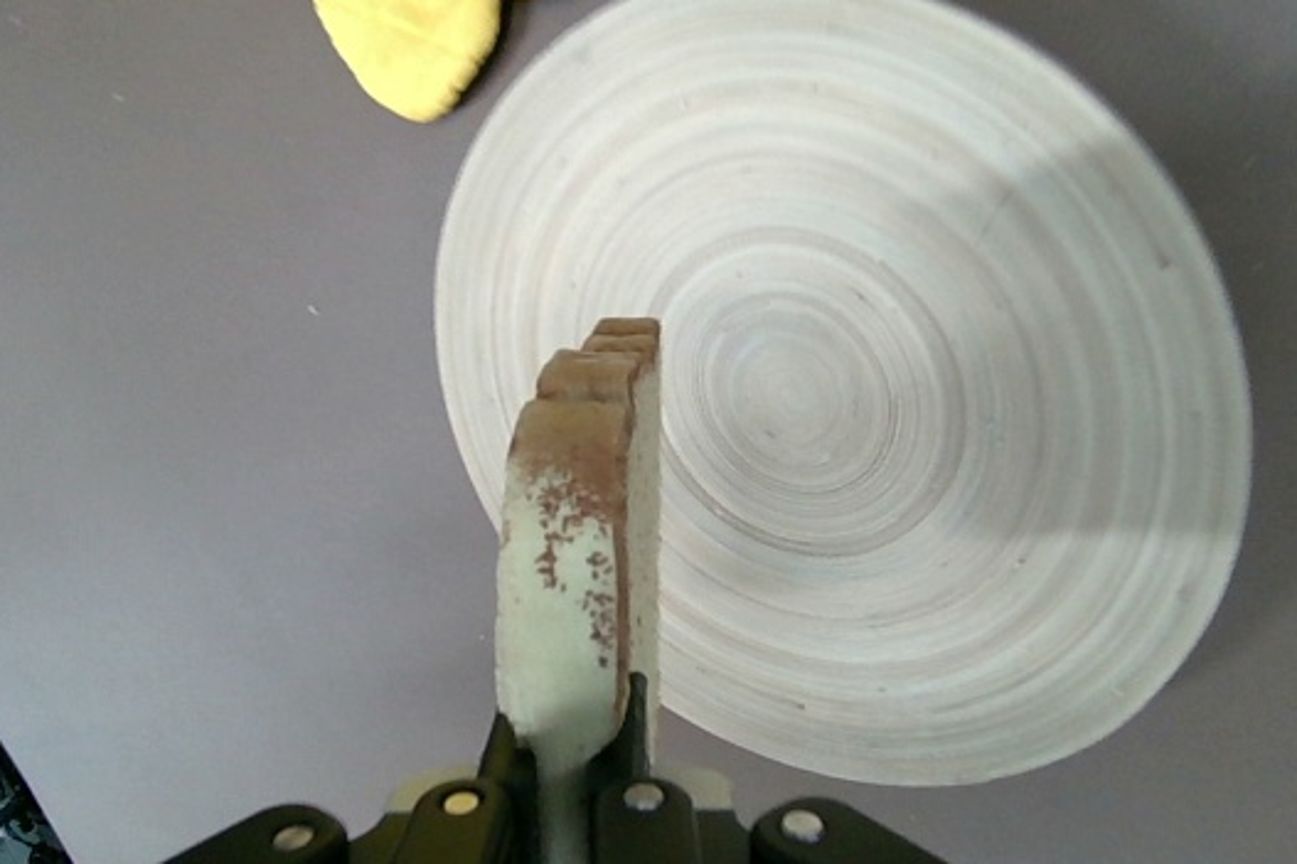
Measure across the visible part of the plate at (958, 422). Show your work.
True size ≈ 28.7 cm
Edges: (553, 47), (1155, 693)
Size in pixels = √((1155 - 553)² + (693 - 47)²) = 883 px
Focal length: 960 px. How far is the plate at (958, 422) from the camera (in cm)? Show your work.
Distance = focal length · true size / size in pixels = 960 · 28.7 / 883 = 31.2 cm
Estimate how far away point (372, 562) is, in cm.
57.4
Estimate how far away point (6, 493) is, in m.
0.859
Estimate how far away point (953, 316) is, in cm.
31.1
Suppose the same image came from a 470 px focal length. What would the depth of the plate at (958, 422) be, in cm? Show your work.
Distance = focal length · true size / size in pixels = 470 · 28.7 / 883 = 15.3 cm
